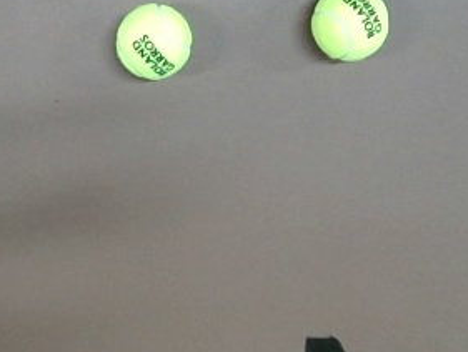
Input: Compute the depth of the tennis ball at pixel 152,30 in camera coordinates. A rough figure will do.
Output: 22 inches
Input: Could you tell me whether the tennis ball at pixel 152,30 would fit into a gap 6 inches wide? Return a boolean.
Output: true
